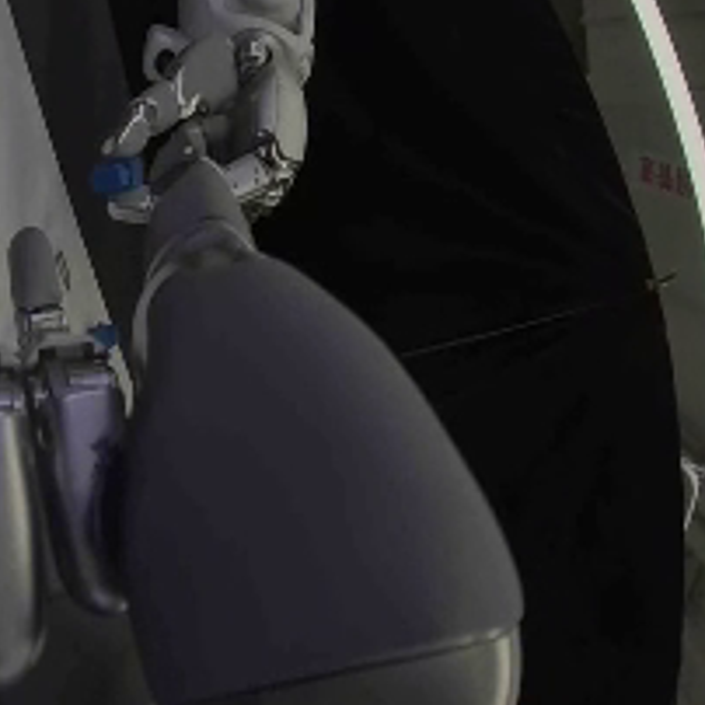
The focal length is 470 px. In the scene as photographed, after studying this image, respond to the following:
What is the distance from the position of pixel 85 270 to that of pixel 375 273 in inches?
27.86

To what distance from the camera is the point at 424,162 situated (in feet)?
3.337

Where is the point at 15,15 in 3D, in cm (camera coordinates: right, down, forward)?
(-22.5, -19.8, 23.7)

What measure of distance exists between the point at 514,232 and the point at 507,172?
10.8cm

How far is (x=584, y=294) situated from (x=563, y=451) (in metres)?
0.293

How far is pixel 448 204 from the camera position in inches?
40.80

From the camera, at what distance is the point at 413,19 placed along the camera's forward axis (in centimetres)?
99.5

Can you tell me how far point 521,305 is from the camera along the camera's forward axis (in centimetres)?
108.4

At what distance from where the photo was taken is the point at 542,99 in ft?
3.644

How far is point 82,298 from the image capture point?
1.104 feet

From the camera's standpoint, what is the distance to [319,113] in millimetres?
941

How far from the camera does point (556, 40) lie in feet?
3.709

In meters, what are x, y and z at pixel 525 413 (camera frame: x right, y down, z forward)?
(0.375, 0.105, 1.026)

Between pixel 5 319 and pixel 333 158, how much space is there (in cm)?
82.7

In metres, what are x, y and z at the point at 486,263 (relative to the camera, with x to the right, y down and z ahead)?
(0.304, -0.150, 1.062)

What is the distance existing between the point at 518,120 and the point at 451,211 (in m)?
0.270

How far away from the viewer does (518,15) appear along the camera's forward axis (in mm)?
1091

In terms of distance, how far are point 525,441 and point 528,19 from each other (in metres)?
0.809
